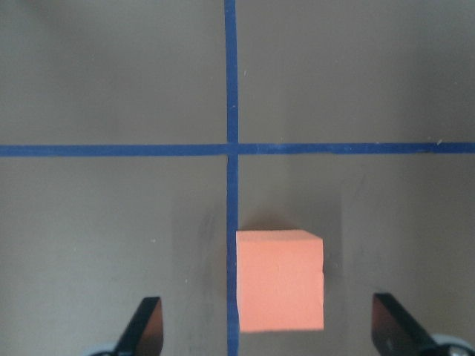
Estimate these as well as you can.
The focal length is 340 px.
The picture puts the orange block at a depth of 239 millimeters.
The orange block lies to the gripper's right.
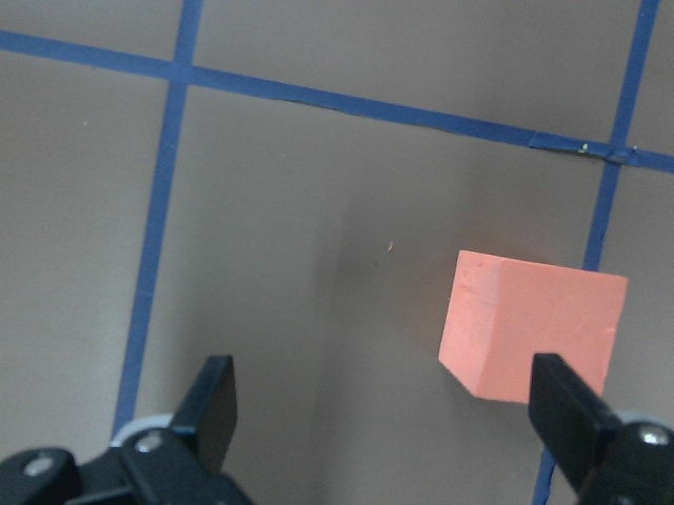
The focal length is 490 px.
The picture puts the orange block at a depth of 220 millimeters.
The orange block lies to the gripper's right.
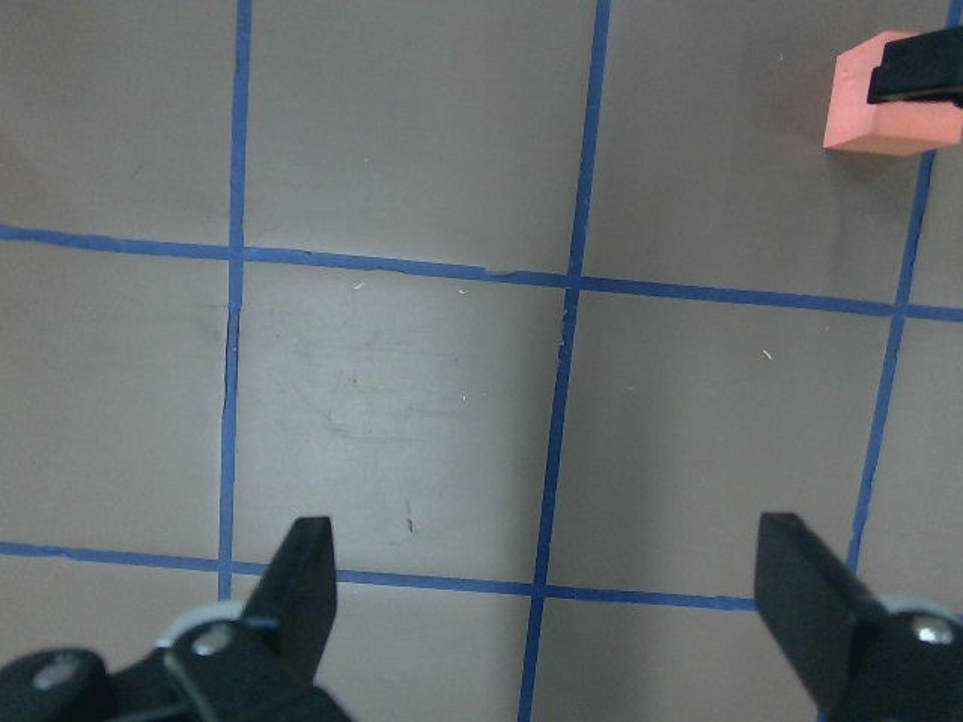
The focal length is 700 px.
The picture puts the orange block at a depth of 433 millimeters.
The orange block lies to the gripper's right.
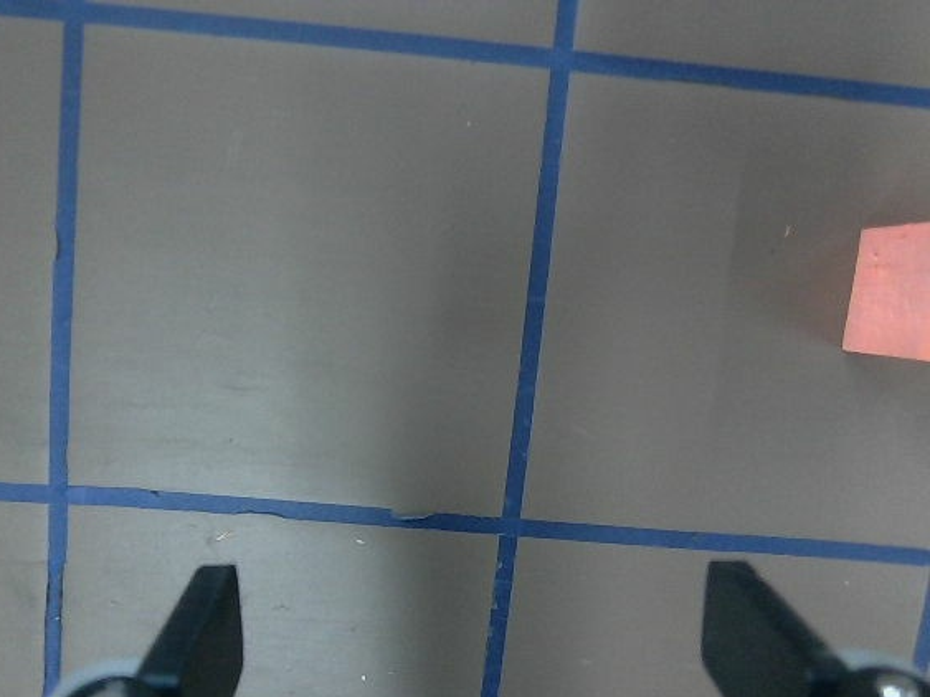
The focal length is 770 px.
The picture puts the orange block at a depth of 373 millimeters.
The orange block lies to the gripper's right.
